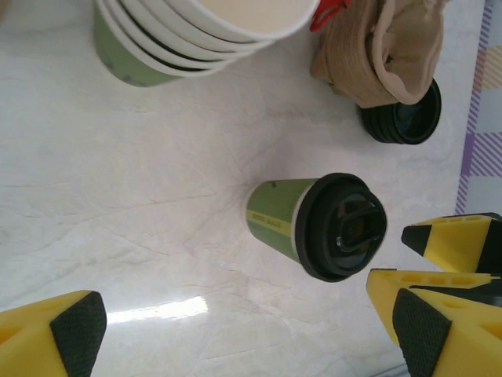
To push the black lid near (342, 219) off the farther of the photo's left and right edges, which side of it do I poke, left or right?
right
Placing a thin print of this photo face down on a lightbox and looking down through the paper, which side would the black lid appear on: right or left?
left
